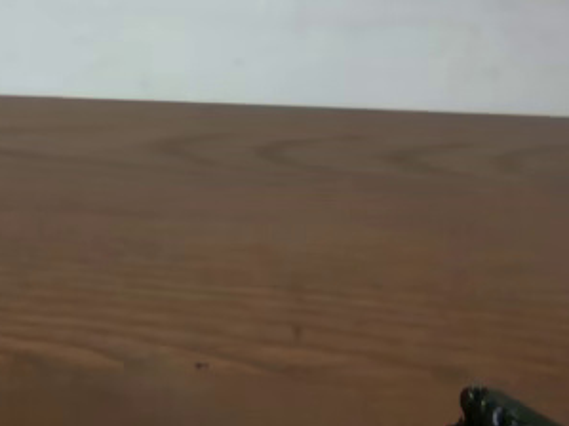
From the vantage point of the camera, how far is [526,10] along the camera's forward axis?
603 mm

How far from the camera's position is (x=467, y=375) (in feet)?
1.127

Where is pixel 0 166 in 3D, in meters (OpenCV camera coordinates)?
(-0.230, -0.038, 0.472)

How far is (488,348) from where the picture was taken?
363mm

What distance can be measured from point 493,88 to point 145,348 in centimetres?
46.3

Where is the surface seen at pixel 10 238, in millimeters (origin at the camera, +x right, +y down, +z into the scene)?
(-184, 17, 394)

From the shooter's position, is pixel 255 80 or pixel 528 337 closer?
pixel 528 337

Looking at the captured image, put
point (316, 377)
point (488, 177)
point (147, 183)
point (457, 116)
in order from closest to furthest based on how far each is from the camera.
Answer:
point (316, 377) < point (147, 183) < point (488, 177) < point (457, 116)

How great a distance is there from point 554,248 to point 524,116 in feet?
0.778

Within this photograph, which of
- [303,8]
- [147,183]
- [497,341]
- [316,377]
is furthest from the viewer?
[303,8]

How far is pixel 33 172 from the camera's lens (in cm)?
47.2

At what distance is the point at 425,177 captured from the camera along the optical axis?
0.526m

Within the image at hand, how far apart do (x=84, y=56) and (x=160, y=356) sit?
366 millimetres

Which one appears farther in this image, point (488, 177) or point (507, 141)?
point (507, 141)

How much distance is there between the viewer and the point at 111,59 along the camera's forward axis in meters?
0.584

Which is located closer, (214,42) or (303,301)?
(303,301)

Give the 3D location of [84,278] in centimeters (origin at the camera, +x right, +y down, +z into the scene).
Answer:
(-12.4, 4.1, 37.0)

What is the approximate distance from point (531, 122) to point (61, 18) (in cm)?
46.5

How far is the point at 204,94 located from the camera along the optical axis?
0.613 meters

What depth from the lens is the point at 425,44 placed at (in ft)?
2.002

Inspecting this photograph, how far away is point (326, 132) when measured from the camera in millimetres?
584

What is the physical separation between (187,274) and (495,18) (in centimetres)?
40.1

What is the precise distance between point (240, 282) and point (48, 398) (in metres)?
0.138
